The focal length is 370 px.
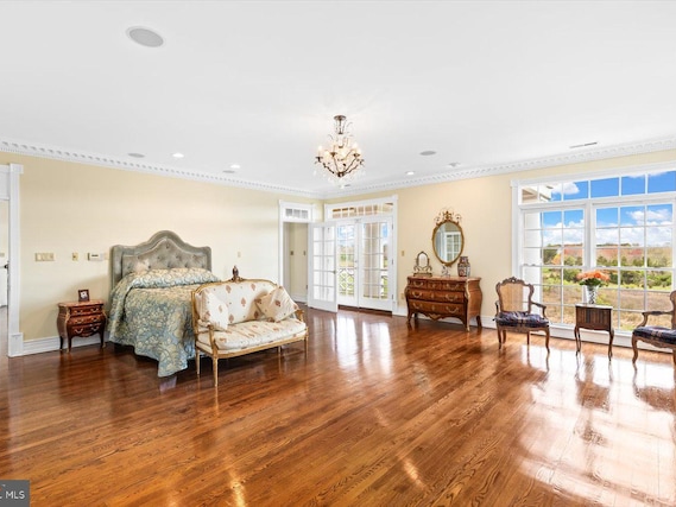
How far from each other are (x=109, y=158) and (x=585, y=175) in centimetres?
690

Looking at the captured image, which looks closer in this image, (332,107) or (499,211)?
(332,107)

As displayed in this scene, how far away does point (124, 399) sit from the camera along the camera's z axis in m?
3.32

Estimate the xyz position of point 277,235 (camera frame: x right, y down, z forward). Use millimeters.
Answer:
(-1288, -376, 7842)

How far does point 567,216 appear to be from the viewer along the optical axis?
18.7 feet

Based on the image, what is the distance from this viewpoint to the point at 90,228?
5314 millimetres

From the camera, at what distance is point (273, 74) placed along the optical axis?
2.97 metres

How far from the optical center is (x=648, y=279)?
5120 millimetres

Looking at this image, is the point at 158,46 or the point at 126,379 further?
the point at 126,379

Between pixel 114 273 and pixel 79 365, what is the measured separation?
1577 mm

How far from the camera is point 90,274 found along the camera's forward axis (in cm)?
533

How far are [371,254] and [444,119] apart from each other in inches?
166

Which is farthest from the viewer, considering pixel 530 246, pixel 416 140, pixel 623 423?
pixel 530 246

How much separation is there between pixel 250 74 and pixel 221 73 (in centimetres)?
22

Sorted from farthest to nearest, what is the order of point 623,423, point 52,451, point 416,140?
point 416,140 > point 623,423 > point 52,451

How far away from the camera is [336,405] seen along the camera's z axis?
126 inches

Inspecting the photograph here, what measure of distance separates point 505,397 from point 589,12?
296 cm

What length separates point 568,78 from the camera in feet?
10.3

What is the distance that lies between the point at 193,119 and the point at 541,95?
344 centimetres

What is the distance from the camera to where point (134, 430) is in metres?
2.74

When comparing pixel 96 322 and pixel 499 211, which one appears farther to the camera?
pixel 499 211

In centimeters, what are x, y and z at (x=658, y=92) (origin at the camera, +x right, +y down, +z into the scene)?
(287, -145, 343)

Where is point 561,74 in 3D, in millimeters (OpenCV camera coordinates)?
(1795, -1445, 3060)
